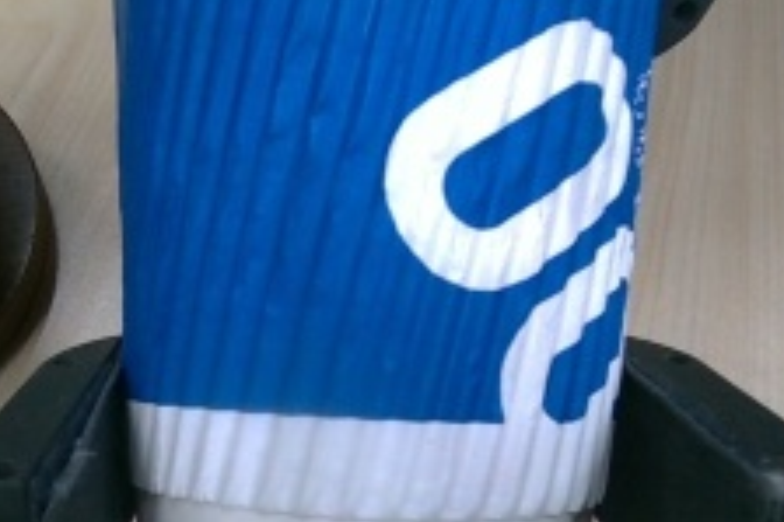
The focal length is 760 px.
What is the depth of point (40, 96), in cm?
20.0
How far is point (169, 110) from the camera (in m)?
0.066
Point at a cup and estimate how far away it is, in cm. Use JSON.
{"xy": [386, 68], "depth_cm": 6.0}
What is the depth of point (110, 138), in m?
0.196
